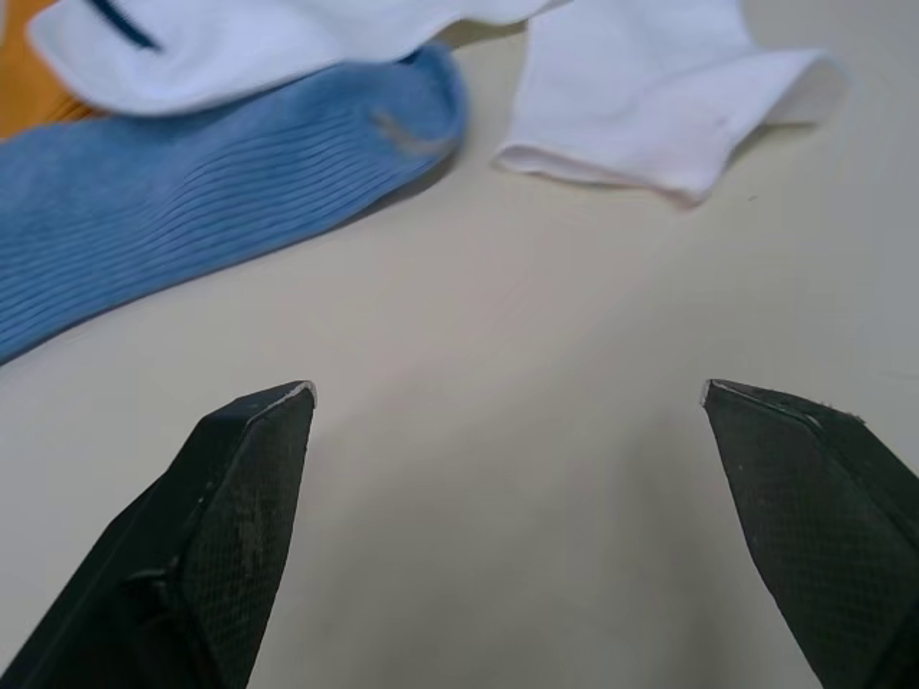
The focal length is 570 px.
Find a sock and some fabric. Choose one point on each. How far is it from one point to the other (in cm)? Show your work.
Sock: pixel (132, 56), depth ≈ 18.6 cm
Fabric: pixel (639, 94), depth ≈ 18.4 cm
Offset in the image plane ≈ 16.7 cm
Depth offset = 18.6 − 18.4 = 0.2 cm
Total distance = √(offset in the image plane² + depth offset²) = √(16.7² + 0.2²) = 16.7 cm
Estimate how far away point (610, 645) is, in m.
0.096
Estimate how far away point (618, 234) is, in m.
0.155
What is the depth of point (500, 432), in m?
0.126
